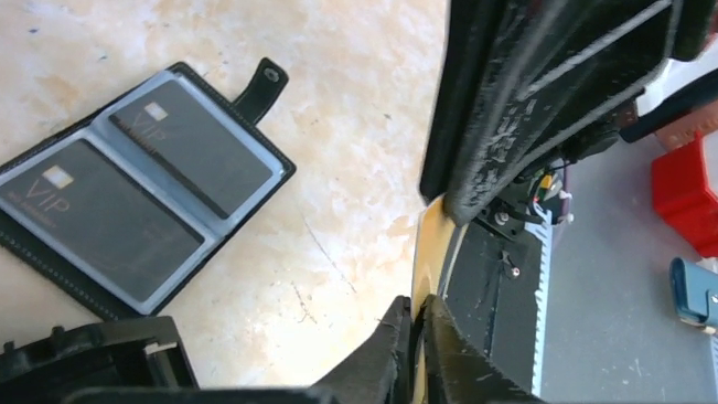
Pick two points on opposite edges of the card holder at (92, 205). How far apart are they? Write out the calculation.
Real size ≈ 10.7 cm
Edge pixels: (100, 109), (195, 272)
Apparent size = √((195 - 100)² + (272 - 109)²) = 189 px
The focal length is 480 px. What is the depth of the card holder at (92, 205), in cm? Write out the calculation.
Depth = focal length × real size / apparent size = 480 × 10.7 / 189 = 27.2 cm
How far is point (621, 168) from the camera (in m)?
0.686
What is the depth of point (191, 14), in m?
0.339
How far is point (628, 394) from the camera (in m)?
0.507
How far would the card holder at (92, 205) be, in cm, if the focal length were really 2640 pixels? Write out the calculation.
Depth = focal length × real size / apparent size = 2640 × 10.7 / 189 = 149.5 cm
